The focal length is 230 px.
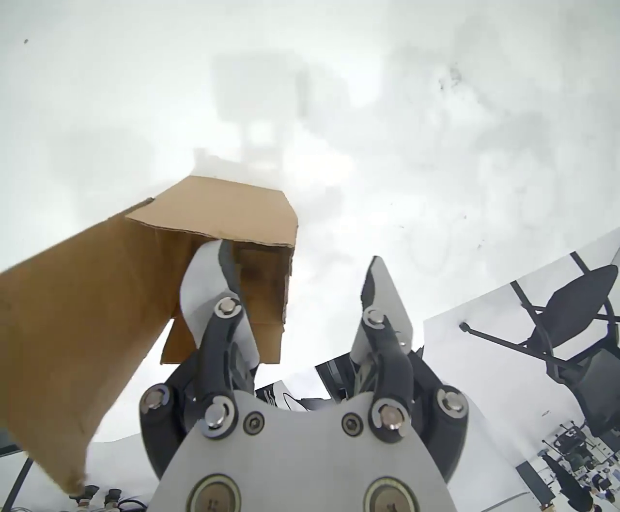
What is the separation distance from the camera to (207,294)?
0.305 ft

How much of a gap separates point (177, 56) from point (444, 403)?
23.8 centimetres

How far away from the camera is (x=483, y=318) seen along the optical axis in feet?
4.657

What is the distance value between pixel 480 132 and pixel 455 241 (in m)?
0.118

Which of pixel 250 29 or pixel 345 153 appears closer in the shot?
pixel 250 29

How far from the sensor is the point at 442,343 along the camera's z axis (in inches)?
53.72

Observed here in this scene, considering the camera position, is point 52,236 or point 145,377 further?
point 145,377

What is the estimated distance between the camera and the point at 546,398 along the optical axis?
7.245 feet

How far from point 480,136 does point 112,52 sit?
314 millimetres

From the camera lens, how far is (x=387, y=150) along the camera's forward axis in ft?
0.682

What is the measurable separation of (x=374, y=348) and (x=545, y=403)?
3723mm

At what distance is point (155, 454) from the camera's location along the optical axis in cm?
6.0

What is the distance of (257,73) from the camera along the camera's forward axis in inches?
6.40

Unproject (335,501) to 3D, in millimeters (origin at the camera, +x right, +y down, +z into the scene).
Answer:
(7, 50, 45)

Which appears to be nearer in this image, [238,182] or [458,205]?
[238,182]

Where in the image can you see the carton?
(97, 301)

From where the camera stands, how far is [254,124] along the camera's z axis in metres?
0.177

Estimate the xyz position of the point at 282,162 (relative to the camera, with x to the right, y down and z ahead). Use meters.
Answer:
(-0.016, -0.084, 0.194)
